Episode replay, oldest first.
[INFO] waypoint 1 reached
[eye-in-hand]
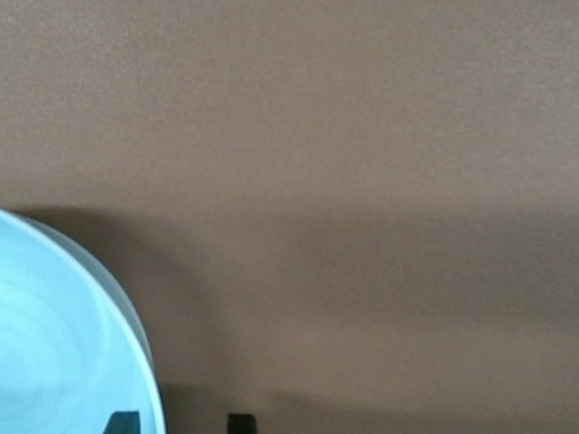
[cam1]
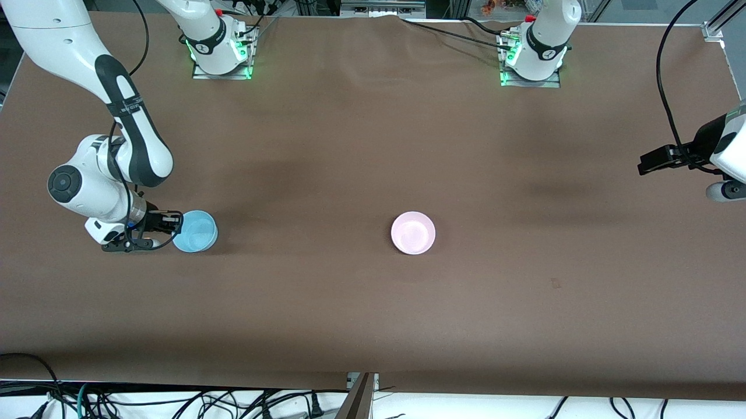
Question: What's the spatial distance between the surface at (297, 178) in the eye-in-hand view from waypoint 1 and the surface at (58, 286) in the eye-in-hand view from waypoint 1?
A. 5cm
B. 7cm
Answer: B

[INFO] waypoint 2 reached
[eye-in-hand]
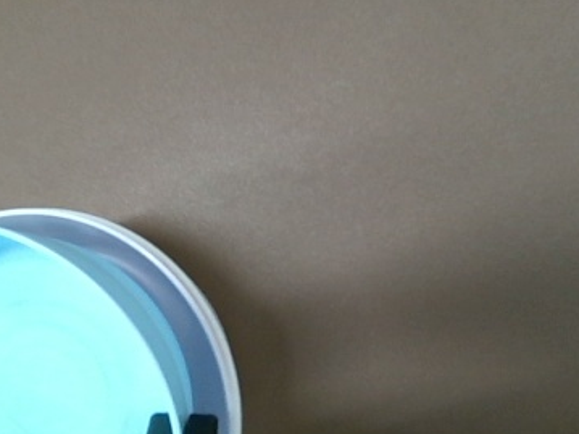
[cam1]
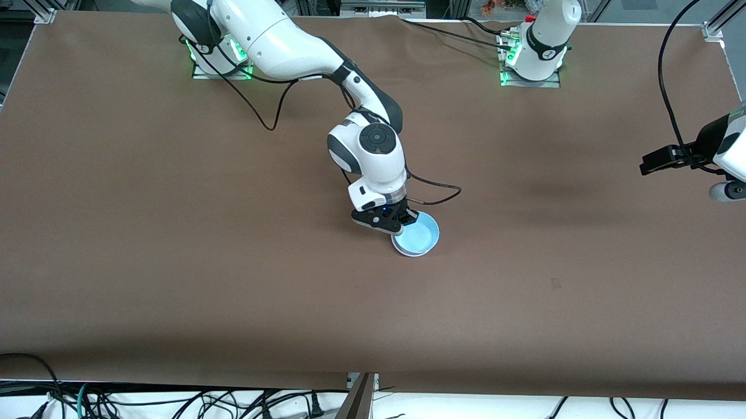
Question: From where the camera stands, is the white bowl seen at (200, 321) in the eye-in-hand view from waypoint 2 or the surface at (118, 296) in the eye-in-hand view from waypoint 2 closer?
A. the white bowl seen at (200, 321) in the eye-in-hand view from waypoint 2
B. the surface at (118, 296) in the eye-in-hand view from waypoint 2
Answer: B

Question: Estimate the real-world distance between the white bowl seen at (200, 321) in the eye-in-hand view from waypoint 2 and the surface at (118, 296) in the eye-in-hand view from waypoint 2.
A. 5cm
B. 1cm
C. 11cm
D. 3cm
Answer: A

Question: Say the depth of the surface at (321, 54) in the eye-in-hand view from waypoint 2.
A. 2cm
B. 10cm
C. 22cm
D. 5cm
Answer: C

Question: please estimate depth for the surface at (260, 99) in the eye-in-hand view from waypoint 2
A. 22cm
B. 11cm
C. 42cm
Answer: A

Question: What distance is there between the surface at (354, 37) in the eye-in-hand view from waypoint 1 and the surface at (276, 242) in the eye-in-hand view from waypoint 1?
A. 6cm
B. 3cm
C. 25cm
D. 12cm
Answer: A

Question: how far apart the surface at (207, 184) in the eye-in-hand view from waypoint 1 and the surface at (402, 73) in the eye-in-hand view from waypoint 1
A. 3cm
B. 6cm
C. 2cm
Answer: B

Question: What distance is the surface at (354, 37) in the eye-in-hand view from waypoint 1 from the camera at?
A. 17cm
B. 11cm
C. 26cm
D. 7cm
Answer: A

